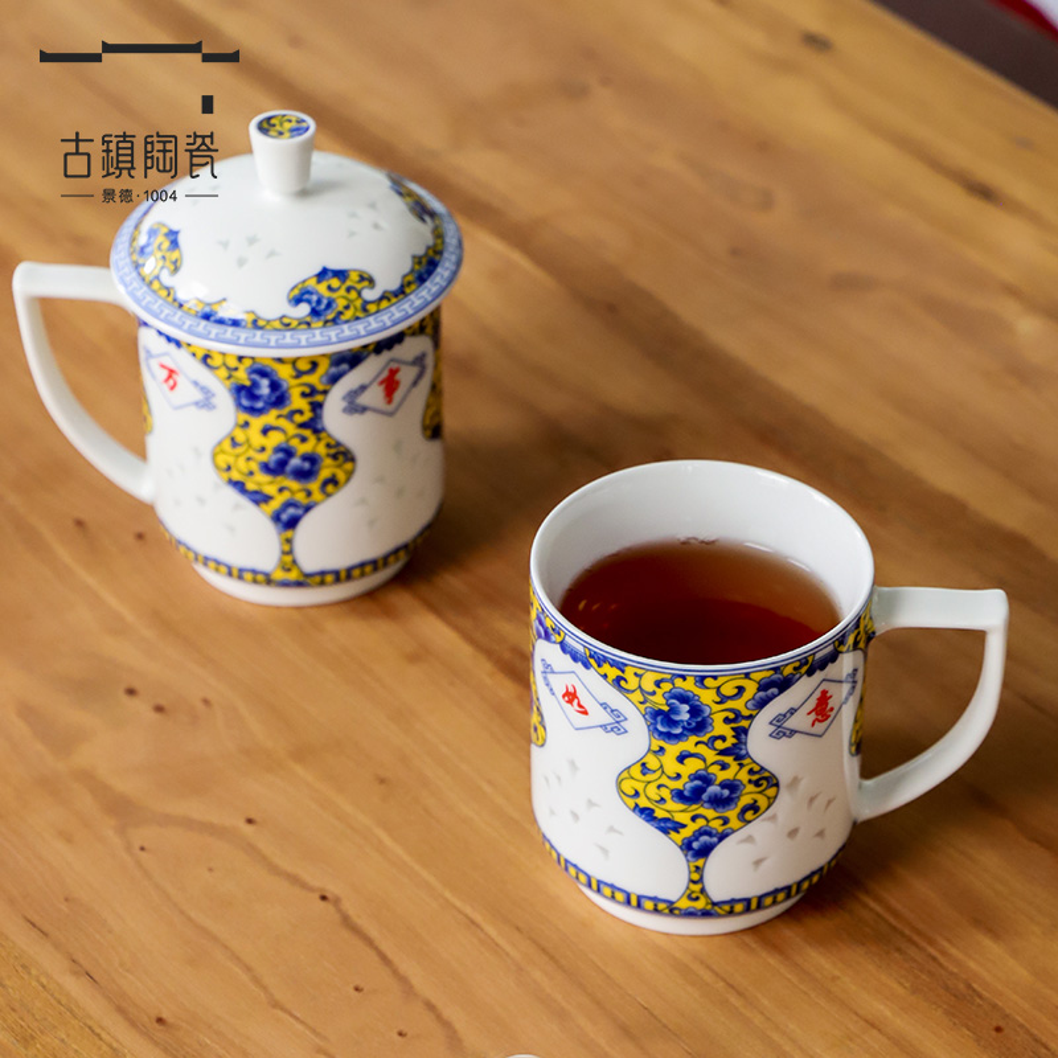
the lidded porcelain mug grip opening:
10.8 cm.
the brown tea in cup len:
6.8 cm.
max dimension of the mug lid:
9.2 cm.
